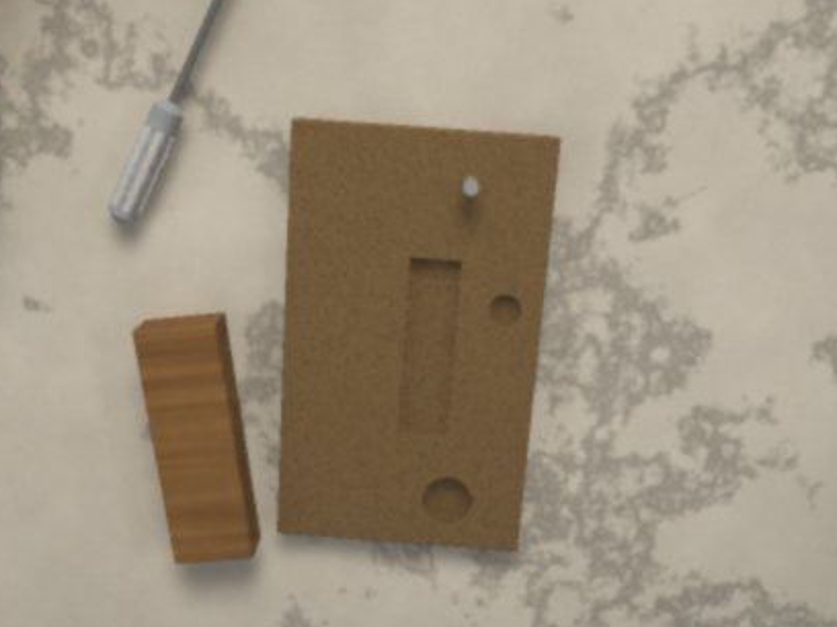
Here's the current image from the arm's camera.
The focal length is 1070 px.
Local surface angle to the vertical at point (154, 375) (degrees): 90°
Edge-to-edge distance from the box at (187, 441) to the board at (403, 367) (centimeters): 0.8 centimeters
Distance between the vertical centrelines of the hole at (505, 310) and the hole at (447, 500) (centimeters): 7.3 centimeters
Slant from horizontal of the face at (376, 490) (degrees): 0°
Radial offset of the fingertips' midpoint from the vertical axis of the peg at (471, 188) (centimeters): 1.9 centimeters
